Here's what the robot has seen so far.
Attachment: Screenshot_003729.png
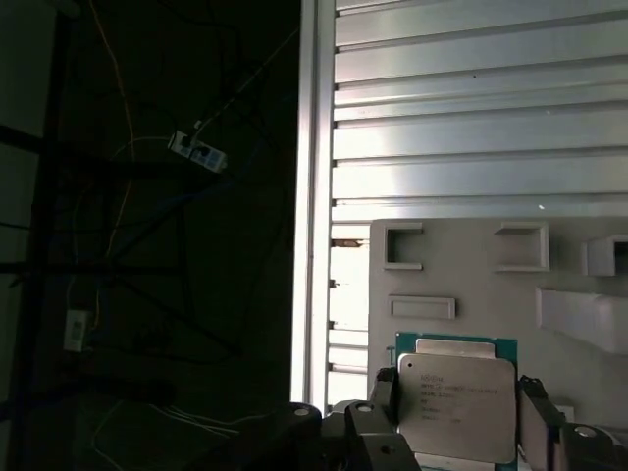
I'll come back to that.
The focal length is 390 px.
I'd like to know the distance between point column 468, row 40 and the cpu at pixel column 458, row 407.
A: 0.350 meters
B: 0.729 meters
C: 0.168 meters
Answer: A
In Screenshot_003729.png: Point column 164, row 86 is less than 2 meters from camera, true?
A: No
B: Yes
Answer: B
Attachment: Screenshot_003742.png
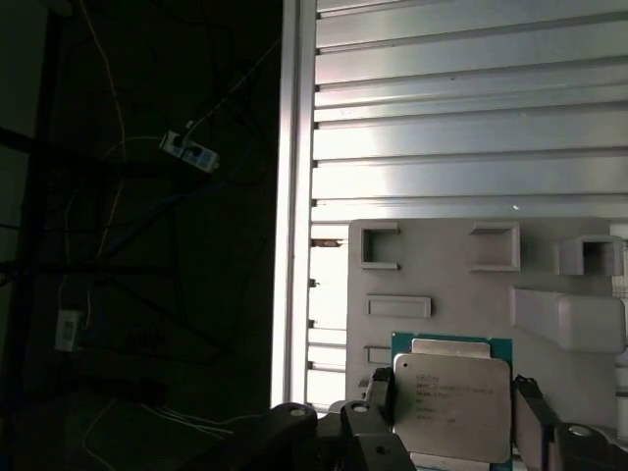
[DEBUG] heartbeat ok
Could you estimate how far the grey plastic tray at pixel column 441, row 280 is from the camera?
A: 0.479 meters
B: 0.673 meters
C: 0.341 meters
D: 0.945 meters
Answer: C
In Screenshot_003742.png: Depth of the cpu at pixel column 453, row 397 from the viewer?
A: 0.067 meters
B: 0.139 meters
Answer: B
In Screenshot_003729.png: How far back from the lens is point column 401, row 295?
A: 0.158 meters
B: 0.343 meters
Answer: B
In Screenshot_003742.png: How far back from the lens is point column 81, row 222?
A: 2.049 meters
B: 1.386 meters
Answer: B
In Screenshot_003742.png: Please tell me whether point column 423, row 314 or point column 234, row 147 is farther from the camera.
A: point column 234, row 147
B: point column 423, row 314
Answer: A
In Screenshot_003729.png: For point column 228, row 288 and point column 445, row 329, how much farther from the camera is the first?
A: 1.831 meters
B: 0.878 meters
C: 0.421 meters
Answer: B
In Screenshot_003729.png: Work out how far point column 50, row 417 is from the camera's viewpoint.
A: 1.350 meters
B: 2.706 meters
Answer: A
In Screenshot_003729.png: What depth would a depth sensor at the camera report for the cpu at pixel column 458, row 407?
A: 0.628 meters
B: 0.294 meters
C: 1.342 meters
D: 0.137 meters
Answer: D
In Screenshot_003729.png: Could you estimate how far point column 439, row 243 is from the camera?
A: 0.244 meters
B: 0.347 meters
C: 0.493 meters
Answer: B
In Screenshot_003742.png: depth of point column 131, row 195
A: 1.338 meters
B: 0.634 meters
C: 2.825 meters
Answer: A
